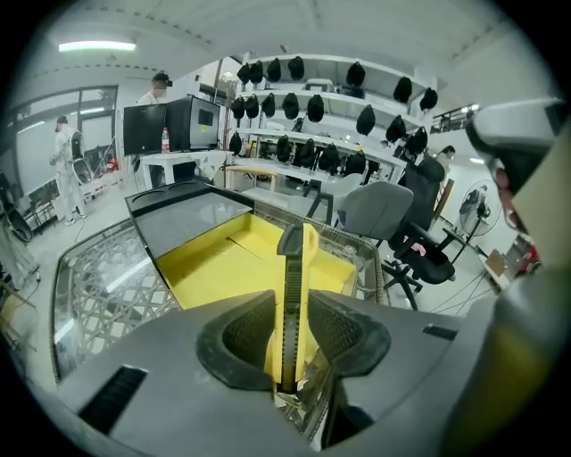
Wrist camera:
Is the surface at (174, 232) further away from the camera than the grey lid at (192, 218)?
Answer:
No.
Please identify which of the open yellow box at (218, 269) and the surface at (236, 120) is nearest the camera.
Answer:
The open yellow box at (218, 269).
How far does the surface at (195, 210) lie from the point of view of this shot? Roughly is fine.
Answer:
About 236 millimeters.
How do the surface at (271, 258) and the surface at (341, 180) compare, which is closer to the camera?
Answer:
The surface at (271, 258).
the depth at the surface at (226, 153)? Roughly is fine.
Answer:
About 1234 millimeters.
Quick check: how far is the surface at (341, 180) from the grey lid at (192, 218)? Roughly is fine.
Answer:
About 1182 millimeters.
